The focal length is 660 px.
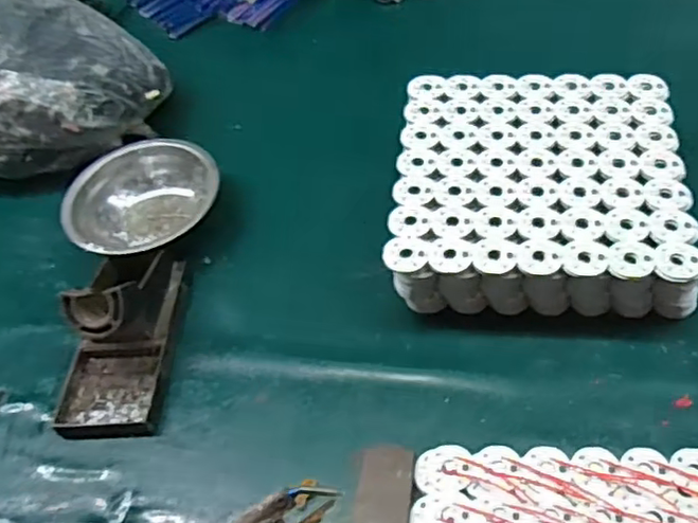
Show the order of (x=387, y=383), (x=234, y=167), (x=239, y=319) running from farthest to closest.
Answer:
1. (x=234, y=167)
2. (x=239, y=319)
3. (x=387, y=383)

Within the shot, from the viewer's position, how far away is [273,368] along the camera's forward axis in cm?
49.8

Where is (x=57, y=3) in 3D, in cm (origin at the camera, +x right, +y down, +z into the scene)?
(-26.7, -23.9, 66.6)

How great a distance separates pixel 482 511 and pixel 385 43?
529 millimetres

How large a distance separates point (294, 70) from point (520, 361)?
0.418 meters

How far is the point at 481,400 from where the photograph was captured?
0.455 metres

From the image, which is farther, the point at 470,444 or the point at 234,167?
the point at 234,167

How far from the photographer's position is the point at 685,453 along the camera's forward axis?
391 millimetres

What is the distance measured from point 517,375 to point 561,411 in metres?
0.041

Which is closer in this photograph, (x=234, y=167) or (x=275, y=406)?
(x=275, y=406)

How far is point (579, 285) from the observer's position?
45.7cm

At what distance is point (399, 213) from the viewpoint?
1.597 feet

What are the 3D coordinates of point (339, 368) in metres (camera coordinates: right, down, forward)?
(-0.005, 0.080, 0.489)

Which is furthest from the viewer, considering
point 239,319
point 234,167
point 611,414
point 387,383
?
point 234,167

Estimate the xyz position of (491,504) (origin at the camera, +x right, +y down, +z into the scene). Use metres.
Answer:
(0.089, 0.151, 0.395)

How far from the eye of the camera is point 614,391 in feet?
1.439

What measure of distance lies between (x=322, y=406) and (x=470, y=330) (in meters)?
0.125

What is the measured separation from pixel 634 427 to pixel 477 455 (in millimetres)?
110

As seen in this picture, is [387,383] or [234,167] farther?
[234,167]

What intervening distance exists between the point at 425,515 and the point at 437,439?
55 millimetres

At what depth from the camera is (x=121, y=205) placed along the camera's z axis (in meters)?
0.619

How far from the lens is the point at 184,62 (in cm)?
74.1

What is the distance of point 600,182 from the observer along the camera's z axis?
0.479 meters
